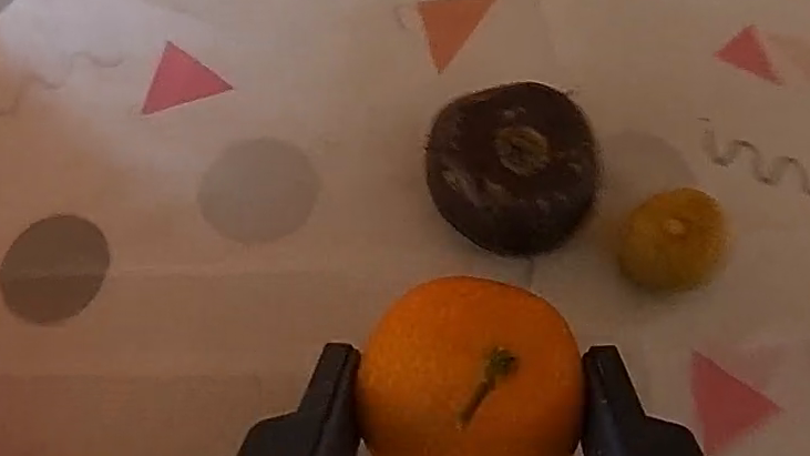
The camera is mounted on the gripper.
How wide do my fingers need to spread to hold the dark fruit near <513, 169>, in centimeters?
Around 4.0 cm.
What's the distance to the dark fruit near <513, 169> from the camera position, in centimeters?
Around 15.1 cm.
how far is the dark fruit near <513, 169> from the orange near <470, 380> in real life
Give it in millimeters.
Around 65 mm.
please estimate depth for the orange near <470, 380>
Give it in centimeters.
Around 9.5 cm.
